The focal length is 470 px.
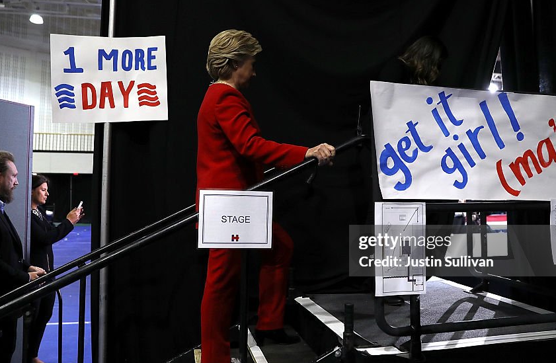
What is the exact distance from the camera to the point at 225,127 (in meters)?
1.96

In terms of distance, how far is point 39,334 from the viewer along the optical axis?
3.66 metres

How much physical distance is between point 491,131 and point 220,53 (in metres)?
1.18

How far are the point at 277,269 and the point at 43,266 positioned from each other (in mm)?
2416

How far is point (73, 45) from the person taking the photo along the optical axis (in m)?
2.58

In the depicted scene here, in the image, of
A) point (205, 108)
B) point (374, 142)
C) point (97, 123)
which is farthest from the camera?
point (97, 123)

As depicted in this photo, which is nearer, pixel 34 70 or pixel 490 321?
pixel 490 321

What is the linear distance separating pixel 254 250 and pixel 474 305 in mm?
1242

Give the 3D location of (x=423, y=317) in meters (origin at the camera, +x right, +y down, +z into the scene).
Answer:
(0.66, 0.62, 2.17)

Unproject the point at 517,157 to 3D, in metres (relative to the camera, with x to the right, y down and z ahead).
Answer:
(0.96, -0.10, 1.89)

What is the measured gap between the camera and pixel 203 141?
81.1 inches

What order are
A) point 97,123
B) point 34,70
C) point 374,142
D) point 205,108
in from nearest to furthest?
point 374,142, point 205,108, point 97,123, point 34,70

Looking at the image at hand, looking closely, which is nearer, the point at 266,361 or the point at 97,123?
the point at 266,361

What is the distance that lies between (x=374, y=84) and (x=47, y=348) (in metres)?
4.08

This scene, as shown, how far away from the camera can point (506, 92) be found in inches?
75.0

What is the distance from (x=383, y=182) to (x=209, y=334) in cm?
93

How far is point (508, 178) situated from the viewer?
1865 millimetres

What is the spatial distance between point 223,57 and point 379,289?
1.18m

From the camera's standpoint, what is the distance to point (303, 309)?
2431 millimetres

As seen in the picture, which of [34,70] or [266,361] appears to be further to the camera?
[34,70]

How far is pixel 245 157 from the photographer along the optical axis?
2.03 meters

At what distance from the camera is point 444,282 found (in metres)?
3.16

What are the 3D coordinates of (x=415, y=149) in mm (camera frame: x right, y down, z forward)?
(515, -119, 1769)
